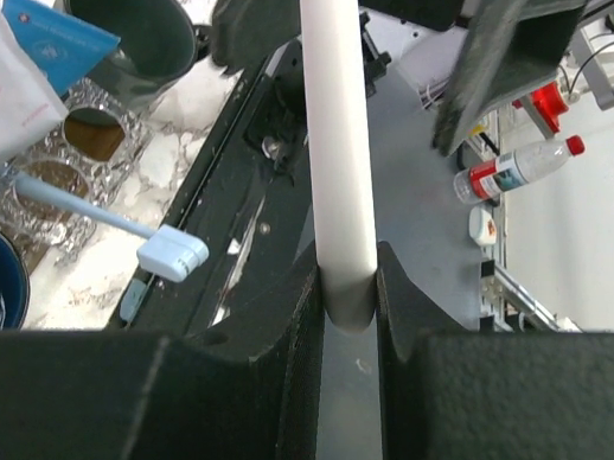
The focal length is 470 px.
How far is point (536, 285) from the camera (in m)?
2.50
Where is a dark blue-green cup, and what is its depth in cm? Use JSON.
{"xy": [138, 20], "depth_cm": 36.3}
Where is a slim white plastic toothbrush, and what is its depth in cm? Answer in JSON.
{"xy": [333, 80], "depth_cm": 11.0}
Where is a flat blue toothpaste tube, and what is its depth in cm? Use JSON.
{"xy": [55, 38], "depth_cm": 21.7}
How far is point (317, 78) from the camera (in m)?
0.11
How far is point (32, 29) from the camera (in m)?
0.21
